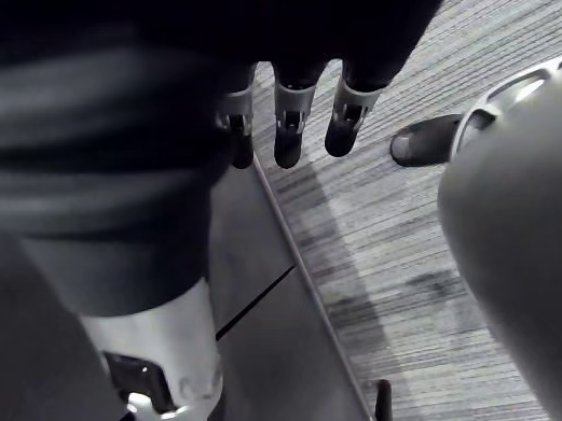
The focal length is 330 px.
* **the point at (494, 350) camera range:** 560 millimetres
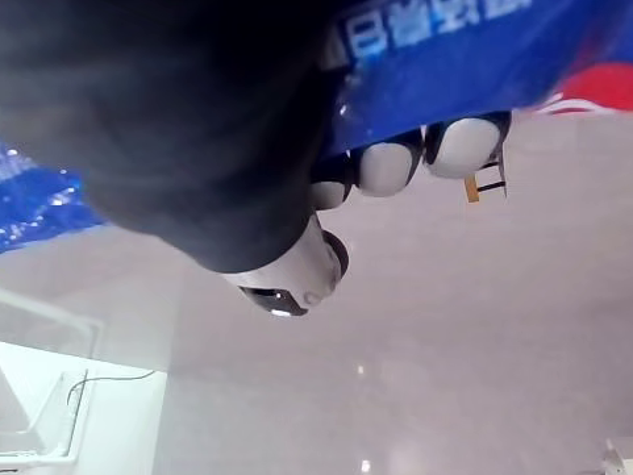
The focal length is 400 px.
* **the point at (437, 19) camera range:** 74 millimetres
